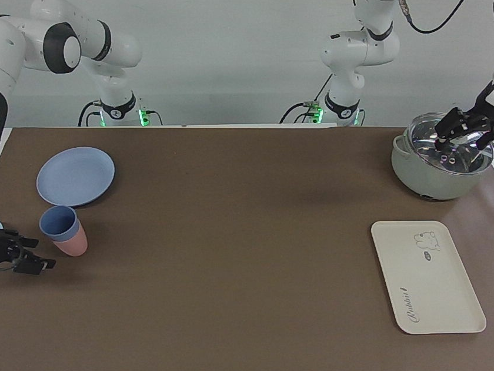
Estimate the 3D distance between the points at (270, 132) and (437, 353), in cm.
78.8
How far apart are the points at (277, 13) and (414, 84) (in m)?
0.864
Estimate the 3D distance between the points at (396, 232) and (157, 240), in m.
0.666
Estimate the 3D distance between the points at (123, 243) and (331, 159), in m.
0.689
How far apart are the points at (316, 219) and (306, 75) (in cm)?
106.0
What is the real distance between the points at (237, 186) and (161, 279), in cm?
35.9
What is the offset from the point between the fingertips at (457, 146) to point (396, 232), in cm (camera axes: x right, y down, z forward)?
-0.5, 20.1, 26.6
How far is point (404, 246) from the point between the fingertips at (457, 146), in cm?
33.8
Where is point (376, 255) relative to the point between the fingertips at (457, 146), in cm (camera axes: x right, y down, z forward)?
-8.1, 26.0, 22.0
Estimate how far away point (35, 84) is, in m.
1.804
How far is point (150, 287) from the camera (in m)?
0.911
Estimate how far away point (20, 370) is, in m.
0.795
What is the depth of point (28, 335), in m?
0.837
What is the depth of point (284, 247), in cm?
98.5
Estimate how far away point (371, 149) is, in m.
1.191
